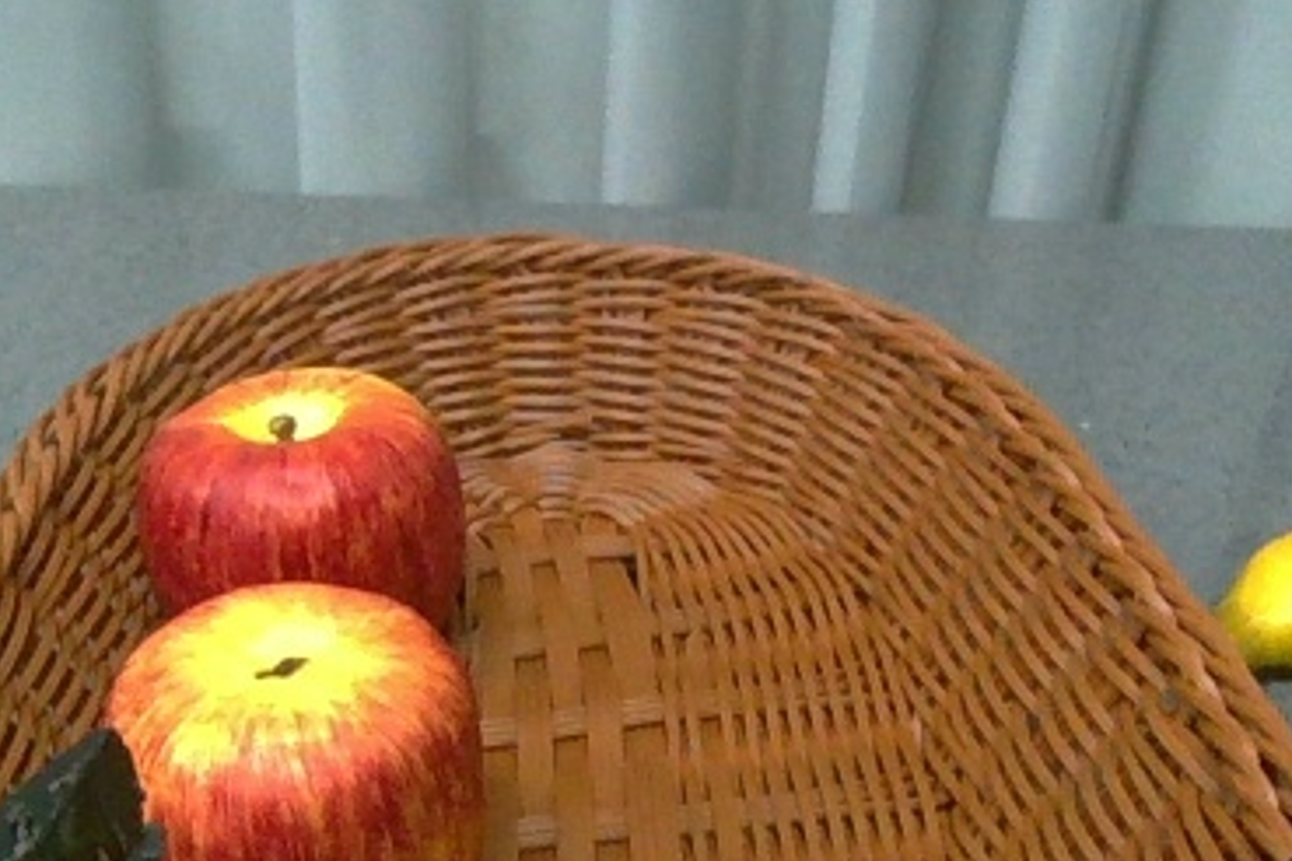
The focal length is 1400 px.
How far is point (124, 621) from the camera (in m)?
0.310
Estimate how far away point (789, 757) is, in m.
0.311
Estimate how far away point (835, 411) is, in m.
0.382
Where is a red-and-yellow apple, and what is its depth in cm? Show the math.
Location: (306, 474)
Opposite edges: (138, 482), (459, 503)
Apparent span = √((459 - 138)² + (503 - 482)²) = 322 px
True span ≈ 6.8 cm
Depth = focal length · true span / apparent span = 1400 · 6.8 / 322 = 29.6 cm
